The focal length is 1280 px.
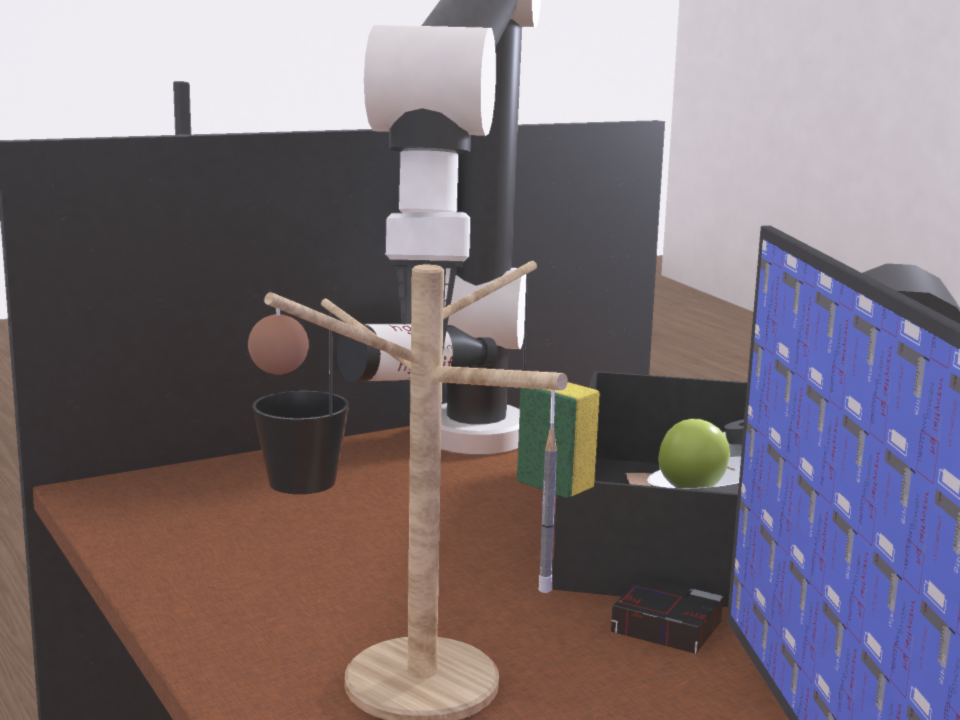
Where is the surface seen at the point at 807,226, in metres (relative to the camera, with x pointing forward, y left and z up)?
(5.324, -1.360, 0.554)

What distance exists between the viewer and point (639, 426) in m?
1.660

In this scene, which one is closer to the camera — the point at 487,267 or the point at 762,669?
the point at 762,669

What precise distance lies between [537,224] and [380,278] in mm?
255

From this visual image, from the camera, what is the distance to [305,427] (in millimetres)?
1127

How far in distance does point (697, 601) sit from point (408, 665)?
0.975 ft

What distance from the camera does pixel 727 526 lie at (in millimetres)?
1258

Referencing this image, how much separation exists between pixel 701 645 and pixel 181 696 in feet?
1.553

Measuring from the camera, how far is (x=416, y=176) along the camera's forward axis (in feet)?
4.144

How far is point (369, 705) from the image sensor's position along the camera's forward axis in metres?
1.066

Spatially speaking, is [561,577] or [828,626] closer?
[828,626]

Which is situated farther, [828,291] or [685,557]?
[685,557]

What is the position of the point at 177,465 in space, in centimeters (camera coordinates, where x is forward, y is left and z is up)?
(162.5, 38.3, -13.4)

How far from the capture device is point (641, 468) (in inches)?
64.89

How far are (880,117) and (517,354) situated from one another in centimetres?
345.2

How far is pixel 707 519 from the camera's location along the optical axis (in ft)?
4.132

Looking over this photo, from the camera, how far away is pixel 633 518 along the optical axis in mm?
1273

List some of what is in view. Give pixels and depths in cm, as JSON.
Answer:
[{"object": "cup", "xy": [301, 441], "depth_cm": 113.2}, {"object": "sponge", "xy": [568, 437], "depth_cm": 111.6}]
